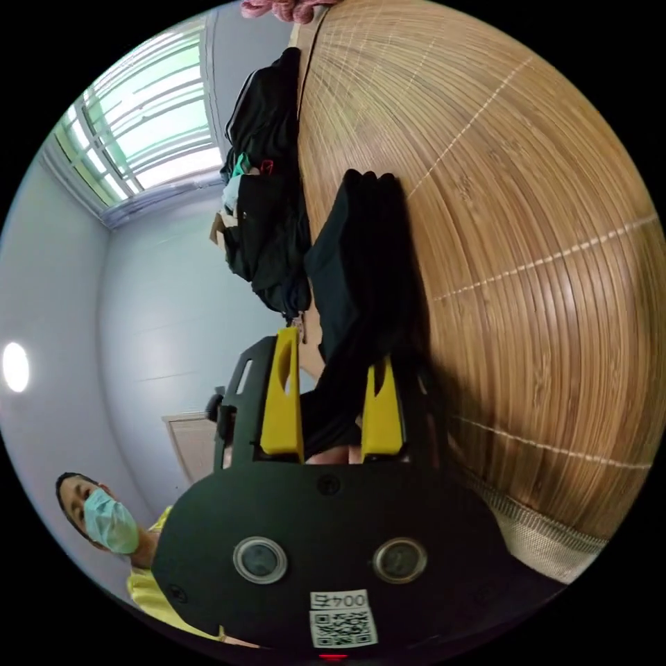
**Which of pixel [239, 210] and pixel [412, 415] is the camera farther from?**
Pixel [239, 210] is further away.

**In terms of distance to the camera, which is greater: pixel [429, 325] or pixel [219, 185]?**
My answer is pixel [219, 185].

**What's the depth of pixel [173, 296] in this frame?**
I'd say 178.8 cm.

